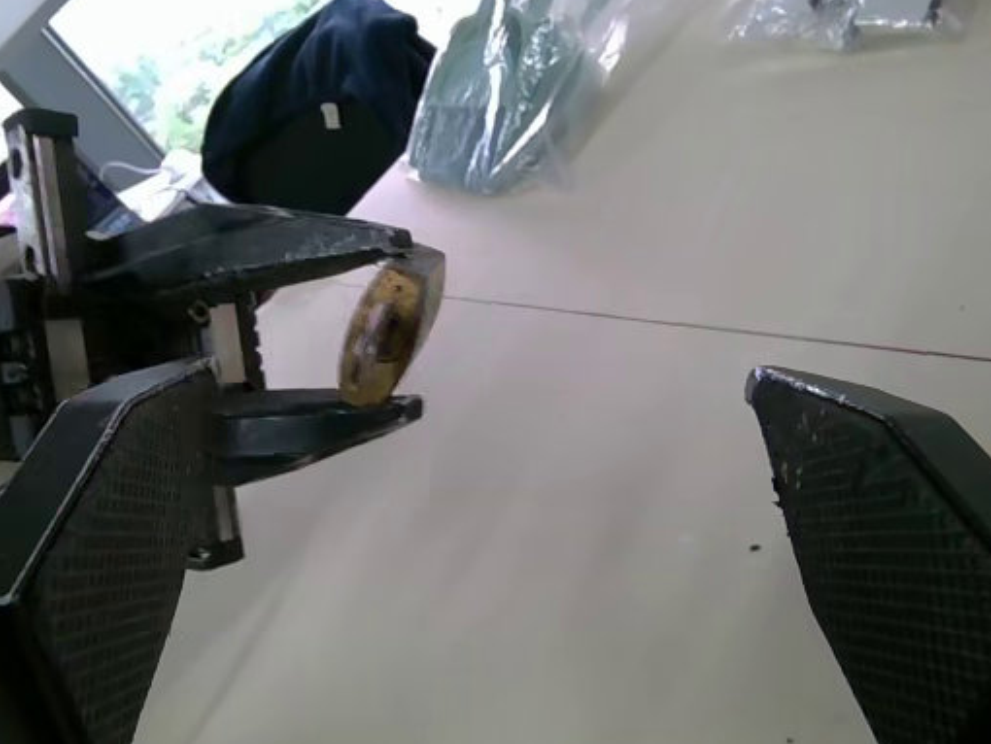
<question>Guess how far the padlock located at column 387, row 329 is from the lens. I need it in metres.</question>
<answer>around 0.127 m</answer>
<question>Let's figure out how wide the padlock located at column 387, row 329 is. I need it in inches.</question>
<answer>around 0.5 in</answer>
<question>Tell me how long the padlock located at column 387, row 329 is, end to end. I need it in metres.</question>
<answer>around 0.030 m</answer>
